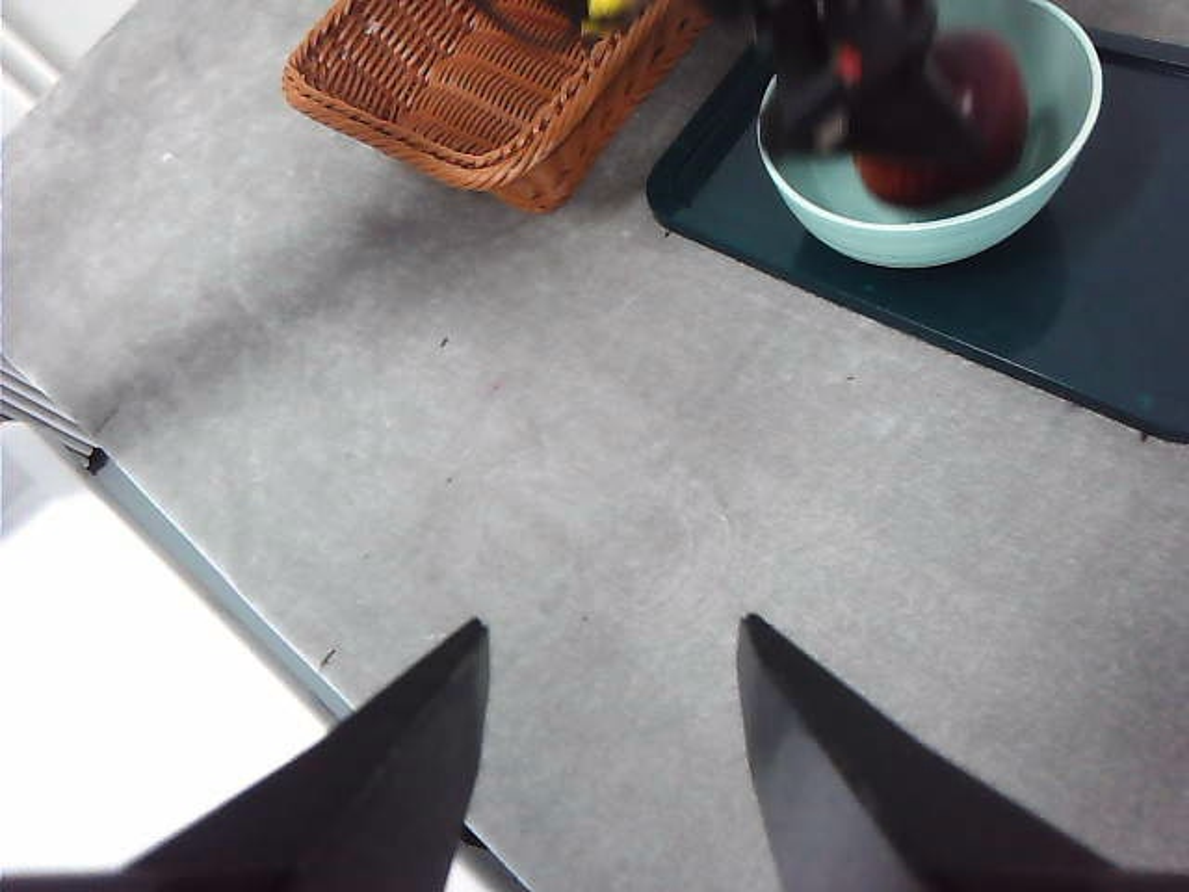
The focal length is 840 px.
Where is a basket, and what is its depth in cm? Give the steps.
Position in the image: (489, 110)
Opposite edges: (292, 105), (636, 105)
Apparent size = 636 - 292 = 344 px
True size ≈ 17.8 cm
Distance from the camera = focal length · true size / apparent size = 840 · 17.8 / 344 = 43.5 cm
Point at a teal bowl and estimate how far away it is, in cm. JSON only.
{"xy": [1059, 56], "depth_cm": 30.7}
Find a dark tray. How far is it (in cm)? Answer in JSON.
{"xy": [1074, 307], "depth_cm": 31.7}
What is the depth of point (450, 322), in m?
0.421
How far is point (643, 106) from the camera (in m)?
0.443
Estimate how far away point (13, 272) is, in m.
0.565
